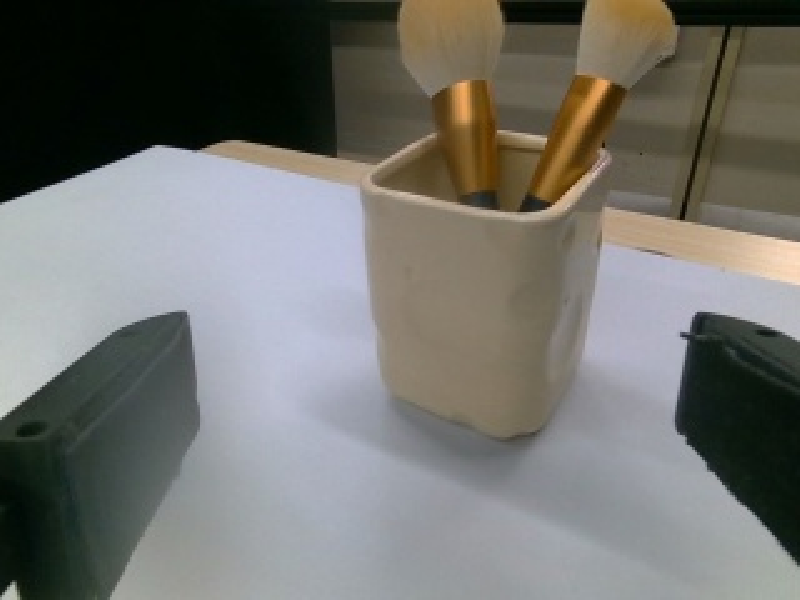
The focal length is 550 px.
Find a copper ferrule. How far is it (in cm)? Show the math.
Location: (593, 98)
Opposite edges: (546, 201), (602, 81)
Apparent span = sqrt((602 - 546)^2 + (201 - 81)^2) = 132 px
Physical span ≈ 4.5 cm
Depth = focal length * physical span / apparent span = 550 * 4.5 / 132 = 18.8 cm
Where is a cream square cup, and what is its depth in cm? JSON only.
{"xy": [481, 273], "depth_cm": 18.7}
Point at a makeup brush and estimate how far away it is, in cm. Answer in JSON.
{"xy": [451, 31], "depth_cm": 21.5}
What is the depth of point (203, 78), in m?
1.140
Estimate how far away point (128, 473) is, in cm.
6.9
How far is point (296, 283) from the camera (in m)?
0.357
